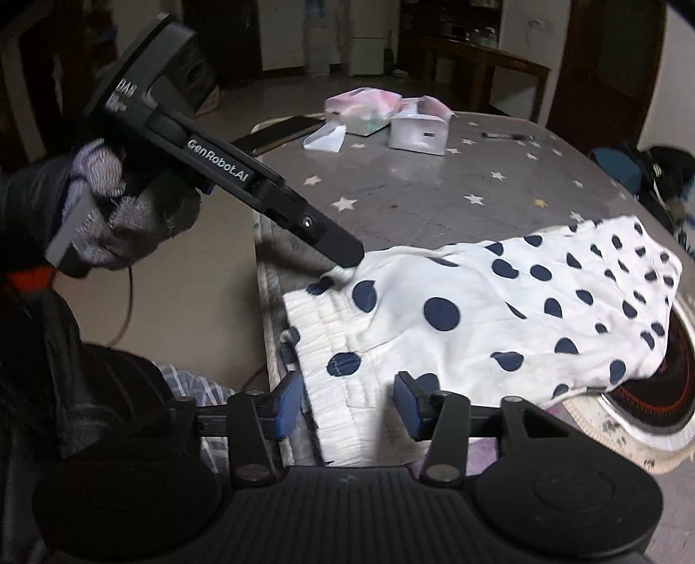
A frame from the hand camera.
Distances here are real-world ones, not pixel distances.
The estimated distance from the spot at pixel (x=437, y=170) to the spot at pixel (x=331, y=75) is 439.8 centimeters.
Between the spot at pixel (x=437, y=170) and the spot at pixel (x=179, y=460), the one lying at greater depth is the spot at pixel (x=437, y=170).
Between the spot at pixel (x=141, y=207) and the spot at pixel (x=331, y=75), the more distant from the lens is the spot at pixel (x=331, y=75).
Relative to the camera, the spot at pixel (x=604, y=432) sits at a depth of 17.3 centimeters.
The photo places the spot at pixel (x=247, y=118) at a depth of 251.8 centimeters.
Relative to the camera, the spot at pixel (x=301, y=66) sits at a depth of 367.9 centimeters.
